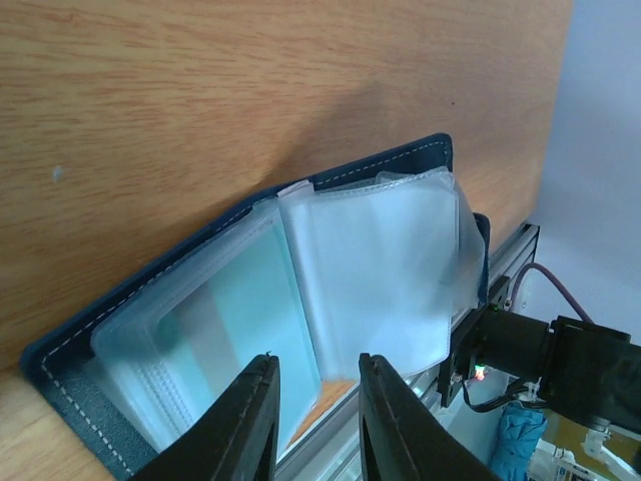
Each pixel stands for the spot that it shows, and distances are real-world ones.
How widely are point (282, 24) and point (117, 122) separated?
0.067 m

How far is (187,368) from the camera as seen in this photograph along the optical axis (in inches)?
4.27

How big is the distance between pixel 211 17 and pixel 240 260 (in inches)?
2.74

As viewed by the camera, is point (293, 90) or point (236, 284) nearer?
point (236, 284)

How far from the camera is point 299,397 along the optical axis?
162 millimetres

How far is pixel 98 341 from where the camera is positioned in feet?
0.301

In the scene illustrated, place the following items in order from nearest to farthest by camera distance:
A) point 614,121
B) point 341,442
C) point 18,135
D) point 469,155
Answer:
point 18,135 < point 341,442 < point 469,155 < point 614,121

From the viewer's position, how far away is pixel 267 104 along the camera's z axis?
132 mm

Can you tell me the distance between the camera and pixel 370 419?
0.078 m

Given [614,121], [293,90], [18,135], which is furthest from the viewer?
[614,121]

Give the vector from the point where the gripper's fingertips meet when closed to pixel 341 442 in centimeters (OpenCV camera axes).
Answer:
(1.4, 9.0, 14.1)

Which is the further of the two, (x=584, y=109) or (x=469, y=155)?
(x=584, y=109)

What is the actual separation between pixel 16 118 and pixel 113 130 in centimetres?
2.0

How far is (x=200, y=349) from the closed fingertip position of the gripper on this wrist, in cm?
3.7

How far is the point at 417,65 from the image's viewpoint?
0.209 meters

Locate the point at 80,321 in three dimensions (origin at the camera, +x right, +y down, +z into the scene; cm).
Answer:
(-5.6, 2.0, 9.2)

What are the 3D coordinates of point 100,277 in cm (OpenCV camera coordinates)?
(-5.6, 1.0, 10.0)

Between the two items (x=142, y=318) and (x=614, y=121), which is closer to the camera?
(x=142, y=318)

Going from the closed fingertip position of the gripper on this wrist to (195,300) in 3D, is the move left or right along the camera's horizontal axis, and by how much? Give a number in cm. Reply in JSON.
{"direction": "left", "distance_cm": 3.3}

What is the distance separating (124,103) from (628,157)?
662mm

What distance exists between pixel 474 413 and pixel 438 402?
0.667 feet

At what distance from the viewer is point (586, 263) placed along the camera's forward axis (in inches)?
24.45

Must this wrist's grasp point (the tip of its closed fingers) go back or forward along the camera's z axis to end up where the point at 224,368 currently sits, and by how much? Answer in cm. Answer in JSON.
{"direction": "forward", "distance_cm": 2.3}

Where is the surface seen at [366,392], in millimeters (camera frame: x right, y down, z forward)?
(10, 32, 82)

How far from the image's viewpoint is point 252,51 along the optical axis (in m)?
0.123

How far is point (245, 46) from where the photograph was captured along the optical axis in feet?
0.395
